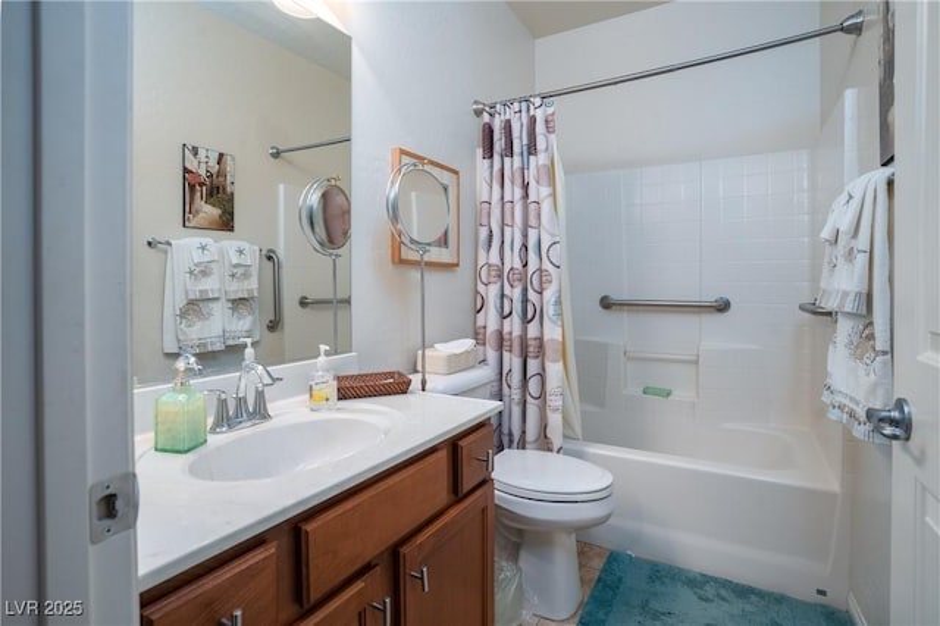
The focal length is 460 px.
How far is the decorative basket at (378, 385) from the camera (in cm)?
129.2
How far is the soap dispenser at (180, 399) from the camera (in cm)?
83.8
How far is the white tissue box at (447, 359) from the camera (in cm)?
162.6
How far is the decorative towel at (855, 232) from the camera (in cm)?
119.5
